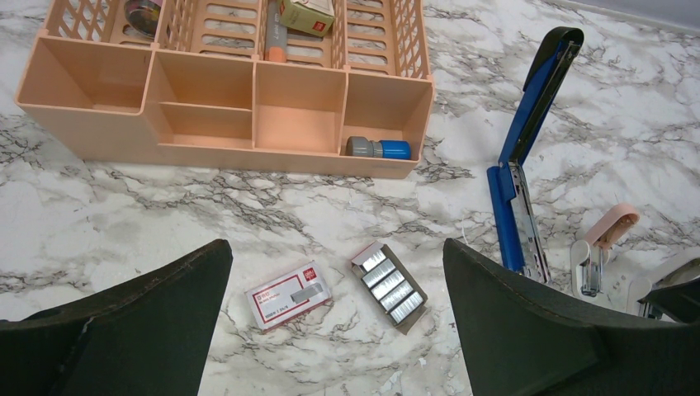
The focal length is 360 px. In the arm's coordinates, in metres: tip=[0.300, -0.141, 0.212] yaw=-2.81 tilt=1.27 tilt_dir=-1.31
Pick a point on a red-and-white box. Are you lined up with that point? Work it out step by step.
Red-and-white box: pixel (297, 292)
Where the gripper would land if it went straight down: (299, 301)
Gap right in the image ~ -0.002 m
Gap up in the image ~ 0.008 m
Image right, in the arm's axes = (cos(yaw), sin(yaw)) = (cos(-2.81), sin(-2.81)) = (-0.946, -0.326)
Image up, in the arm's axes = (-sin(yaw), cos(yaw)) = (0.326, -0.946)
Move = gap right * image right + gap up * image up = -0.002 * (-0.946, -0.326) + 0.008 * (0.326, -0.946) = (0.005, -0.007) m
New position = tip + move = (0.300, -0.141) + (0.005, -0.007) = (0.305, -0.148) m
Distance to move = sqrt(0.005**2 + (-0.007)**2) = 0.009 m
Lined up (within 0.02 m)? 0.009 < 0.02, so yes
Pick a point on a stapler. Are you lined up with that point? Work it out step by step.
Stapler: pixel (516, 226)
Where the gripper would land if it went straight down: (299, 301)
Gap right in the image ~ 0.227 m
Gap up in the image ~ 0.083 m
Image right, in the arm's axes = (cos(yaw), sin(yaw)) = (cos(-2.81), sin(-2.81)) = (-0.946, -0.326)
Image up, in the arm's axes = (-sin(yaw), cos(yaw)) = (0.326, -0.946)
Move = gap right * image right + gap up * image up = 0.227 * (-0.946, -0.326) + 0.083 * (0.326, -0.946) = (-0.188, -0.153) m
New position = tip + move = (0.300, -0.141) + (-0.188, -0.153) = (0.112, -0.294) m
Distance to move = sqrt((-0.188)**2 + (-0.153)**2) = 0.242 m
Lined up (within 0.02 m)? 0.242 >= 0.02, so no
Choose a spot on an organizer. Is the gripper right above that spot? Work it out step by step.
Organizer: pixel (103, 99)
Where the gripper would land if it went straight down: (299, 301)
Gap right in the image ~ -0.200 m
Gap up in the image ~ 0.186 m
Image right, in the arm's axes = (cos(yaw), sin(yaw)) = (cos(-2.81), sin(-2.81)) = (-0.946, -0.326)
Image up, in the arm's axes = (-sin(yaw), cos(yaw)) = (0.326, -0.946)
Move = gap right * image right + gap up * image up = -0.200 * (-0.946, -0.326) + 0.186 * (0.326, -0.946) = (0.250, -0.111) m
New position = tip + move = (0.300, -0.141) + (0.250, -0.111) = (0.550, -0.252) m
Distance to move = sqrt(0.250**2 + (-0.111)**2) = 0.274 m
Lined up (within 0.02 m)? 0.274 >= 0.02, so no
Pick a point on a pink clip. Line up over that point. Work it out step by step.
Pink clip: pixel (621, 218)
Where the gripper would land if it went straight down: (299, 301)
Gap right in the image ~ 0.312 m
Gap up in the image ~ 0.081 m
Image right, in the arm's axes = (cos(yaw), sin(yaw)) = (cos(-2.81), sin(-2.81)) = (-0.946, -0.326)
Image up, in the arm's axes = (-sin(yaw), cos(yaw)) = (0.326, -0.946)
Move = gap right * image right + gap up * image up = 0.312 * (-0.946, -0.326) + 0.081 * (0.326, -0.946) = (-0.269, -0.178) m
New position = tip + move = (0.300, -0.141) + (-0.269, -0.178) = (0.031, -0.319) m
Distance to move = sqrt((-0.269)**2 + (-0.178)**2) = 0.323 m
Lined up already (within 0.02 m)? 0.323 >= 0.02, so no
